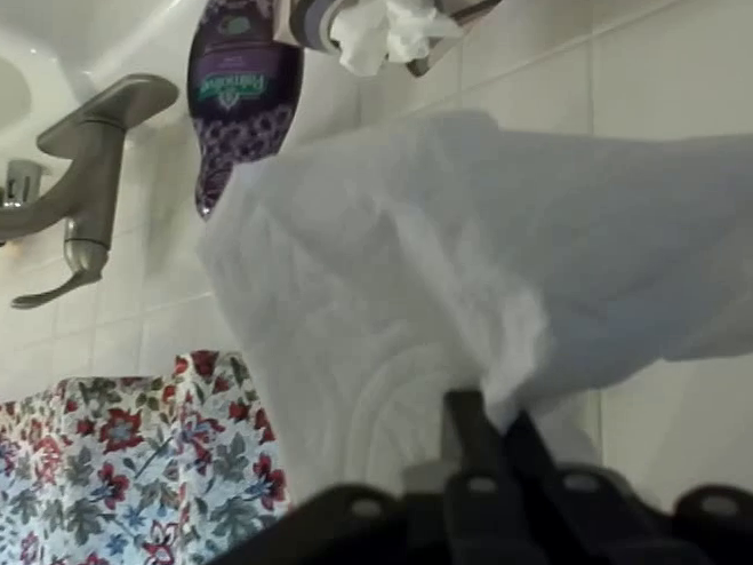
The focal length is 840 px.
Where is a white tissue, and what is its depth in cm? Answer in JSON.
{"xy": [386, 28], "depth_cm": 53.1}
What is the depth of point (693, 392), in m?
0.496
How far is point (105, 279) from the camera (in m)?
1.055
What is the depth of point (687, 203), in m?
0.162
